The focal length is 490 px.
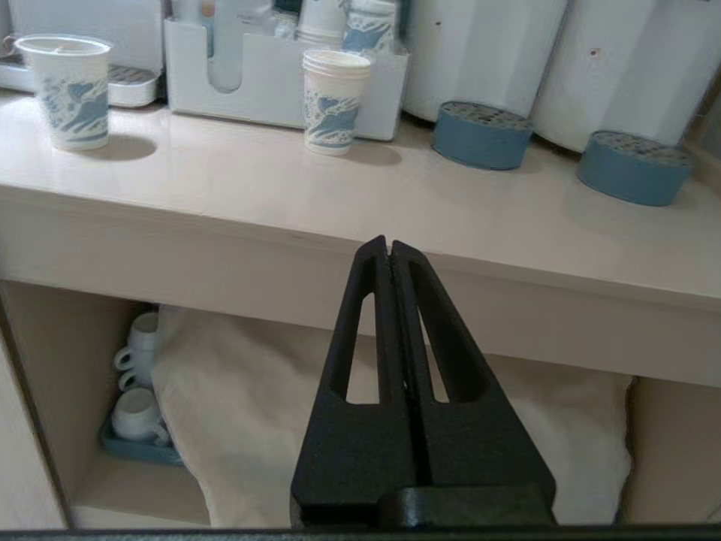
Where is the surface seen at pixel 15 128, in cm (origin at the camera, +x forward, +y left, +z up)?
(48.4, 34.9, 14.4)

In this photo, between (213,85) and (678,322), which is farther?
(213,85)

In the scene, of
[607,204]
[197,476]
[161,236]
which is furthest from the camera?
[197,476]

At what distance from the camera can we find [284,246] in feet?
1.34

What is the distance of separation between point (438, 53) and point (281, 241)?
390 millimetres

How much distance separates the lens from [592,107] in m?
0.65

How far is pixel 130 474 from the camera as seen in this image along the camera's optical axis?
0.71 m

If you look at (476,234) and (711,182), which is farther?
(711,182)

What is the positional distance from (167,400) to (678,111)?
781 mm

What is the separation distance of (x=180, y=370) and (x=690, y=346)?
0.60 metres

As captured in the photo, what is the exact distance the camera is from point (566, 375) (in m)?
0.72

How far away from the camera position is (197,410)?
26.64 inches

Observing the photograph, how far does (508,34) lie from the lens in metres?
0.62

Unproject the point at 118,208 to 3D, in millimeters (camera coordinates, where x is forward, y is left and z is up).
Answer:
(395, 198, 51)

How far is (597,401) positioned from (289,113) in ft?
1.94

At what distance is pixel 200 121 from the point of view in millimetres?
585

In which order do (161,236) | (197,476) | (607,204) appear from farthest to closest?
1. (197,476)
2. (607,204)
3. (161,236)

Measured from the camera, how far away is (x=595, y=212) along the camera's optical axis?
537 mm

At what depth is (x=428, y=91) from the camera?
2.207 feet

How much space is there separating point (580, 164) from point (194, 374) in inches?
23.04

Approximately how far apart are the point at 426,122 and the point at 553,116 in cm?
17.5

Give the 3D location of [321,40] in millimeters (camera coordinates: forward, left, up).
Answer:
(586, 46, 274)

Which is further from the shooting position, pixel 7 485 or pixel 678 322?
pixel 7 485
